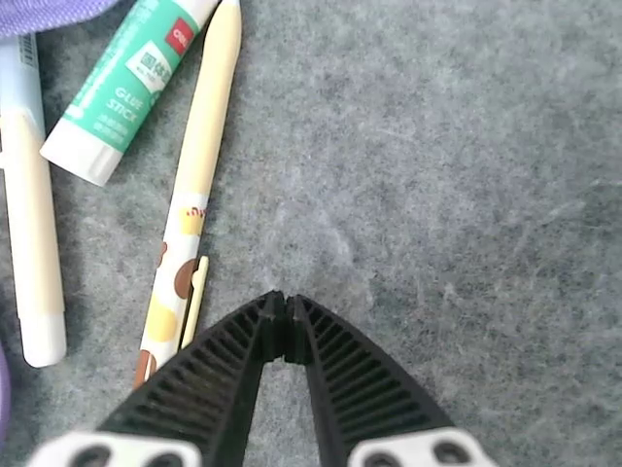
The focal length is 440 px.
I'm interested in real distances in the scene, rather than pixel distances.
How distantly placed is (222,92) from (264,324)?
79mm

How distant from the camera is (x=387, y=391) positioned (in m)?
0.095

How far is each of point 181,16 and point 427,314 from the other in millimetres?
129

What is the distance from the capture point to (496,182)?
5.86 inches

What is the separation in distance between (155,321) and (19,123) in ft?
0.249

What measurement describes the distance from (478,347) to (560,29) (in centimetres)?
11.3

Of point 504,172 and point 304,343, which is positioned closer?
point 304,343

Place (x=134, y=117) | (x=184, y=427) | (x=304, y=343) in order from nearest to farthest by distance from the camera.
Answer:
(x=184, y=427), (x=304, y=343), (x=134, y=117)

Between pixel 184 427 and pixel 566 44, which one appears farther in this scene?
pixel 566 44

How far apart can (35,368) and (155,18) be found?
0.415 ft

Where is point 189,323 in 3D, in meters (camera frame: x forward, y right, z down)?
(0.153, -0.046, 0.031)

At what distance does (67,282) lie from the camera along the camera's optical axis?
15.7cm

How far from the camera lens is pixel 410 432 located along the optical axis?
0.085 meters

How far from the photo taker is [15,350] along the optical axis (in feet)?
0.508

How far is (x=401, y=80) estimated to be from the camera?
0.152 meters

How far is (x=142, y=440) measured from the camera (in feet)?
0.245

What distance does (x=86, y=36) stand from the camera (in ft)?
0.510

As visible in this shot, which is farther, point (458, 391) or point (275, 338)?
point (458, 391)

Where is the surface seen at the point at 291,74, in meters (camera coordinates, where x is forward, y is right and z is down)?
(0.154, -0.010, -0.056)

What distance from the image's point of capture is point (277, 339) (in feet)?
0.409

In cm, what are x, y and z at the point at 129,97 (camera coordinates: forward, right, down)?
(14.2, -6.2, -4.4)

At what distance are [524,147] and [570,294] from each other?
0.170ft

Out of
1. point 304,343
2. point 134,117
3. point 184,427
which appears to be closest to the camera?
point 184,427
